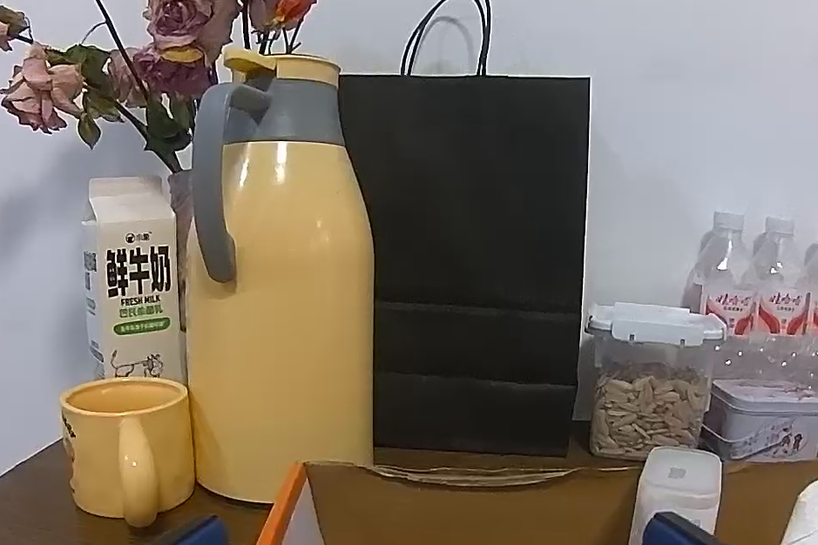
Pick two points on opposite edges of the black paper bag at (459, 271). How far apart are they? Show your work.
Physical size ~ 32.6 cm
Endpoints: (455, 451), (465, 74)
Size in pixels = sqrt((465 - 455)**2 + (451 - 74)**2) = 377 px
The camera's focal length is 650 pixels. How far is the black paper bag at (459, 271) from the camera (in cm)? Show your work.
Distance from the camera = focal length * physical size / size in pixels = 650 * 32.6 / 377 = 56.2 cm
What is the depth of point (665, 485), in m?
0.293
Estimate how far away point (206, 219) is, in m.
0.370
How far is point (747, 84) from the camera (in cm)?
58.9
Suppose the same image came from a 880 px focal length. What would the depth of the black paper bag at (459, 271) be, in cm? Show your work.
Distance from the camera = focal length * physical size / size in pixels = 880 * 32.6 / 377 = 76.1 cm
